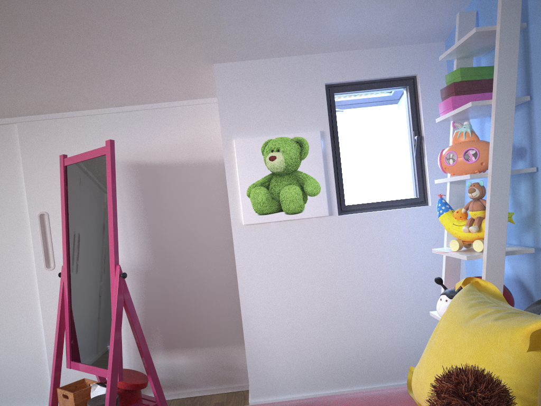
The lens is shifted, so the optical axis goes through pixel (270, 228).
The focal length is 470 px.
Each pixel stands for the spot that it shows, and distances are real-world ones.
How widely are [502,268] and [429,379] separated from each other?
30.8 inches

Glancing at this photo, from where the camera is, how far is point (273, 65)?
2.41m

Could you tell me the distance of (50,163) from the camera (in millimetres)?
2740

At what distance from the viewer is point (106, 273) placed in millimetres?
2263

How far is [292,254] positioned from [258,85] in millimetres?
887

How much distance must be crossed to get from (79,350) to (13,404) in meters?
0.79

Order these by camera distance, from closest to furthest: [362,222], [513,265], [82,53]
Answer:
[513,265]
[82,53]
[362,222]

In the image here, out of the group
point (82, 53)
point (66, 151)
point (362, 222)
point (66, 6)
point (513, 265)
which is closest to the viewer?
point (66, 6)

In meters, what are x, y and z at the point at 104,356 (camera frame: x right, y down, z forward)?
(-0.81, 0.62, 2.28)

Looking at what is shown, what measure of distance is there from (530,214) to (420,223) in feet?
2.18

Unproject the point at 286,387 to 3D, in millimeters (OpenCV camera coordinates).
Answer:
(82, 838, 2476)

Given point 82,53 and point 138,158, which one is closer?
point 82,53

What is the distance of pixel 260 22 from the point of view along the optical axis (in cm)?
211

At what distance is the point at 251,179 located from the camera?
2.41 m

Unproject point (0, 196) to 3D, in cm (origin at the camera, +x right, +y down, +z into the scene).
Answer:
(-159, -19, 276)

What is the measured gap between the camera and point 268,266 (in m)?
2.45

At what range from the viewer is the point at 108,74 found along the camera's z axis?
2.38m

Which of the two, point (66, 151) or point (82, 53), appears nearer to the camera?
point (82, 53)

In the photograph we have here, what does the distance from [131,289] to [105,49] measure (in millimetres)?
1345

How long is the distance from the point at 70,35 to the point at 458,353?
6.49 feet

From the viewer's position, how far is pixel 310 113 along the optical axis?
95.6 inches

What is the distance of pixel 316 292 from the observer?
8.08 ft
